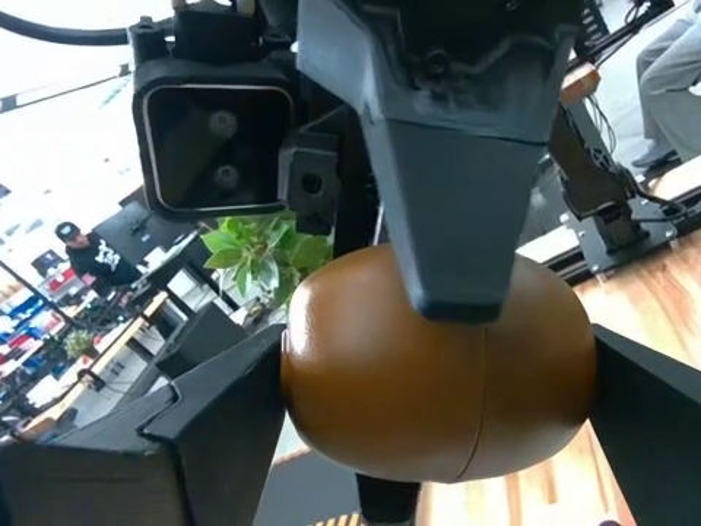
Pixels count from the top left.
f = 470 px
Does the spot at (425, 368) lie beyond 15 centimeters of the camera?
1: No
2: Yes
1

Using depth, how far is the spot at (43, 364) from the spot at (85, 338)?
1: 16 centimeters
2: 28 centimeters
2

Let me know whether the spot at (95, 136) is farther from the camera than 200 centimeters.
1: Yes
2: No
1

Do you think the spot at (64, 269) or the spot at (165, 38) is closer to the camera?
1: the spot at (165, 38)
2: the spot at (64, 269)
1

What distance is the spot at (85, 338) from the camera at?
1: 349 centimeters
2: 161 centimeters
1

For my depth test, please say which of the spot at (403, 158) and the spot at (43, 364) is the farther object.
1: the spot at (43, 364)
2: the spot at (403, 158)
1

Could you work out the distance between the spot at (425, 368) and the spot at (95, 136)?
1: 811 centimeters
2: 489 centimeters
2

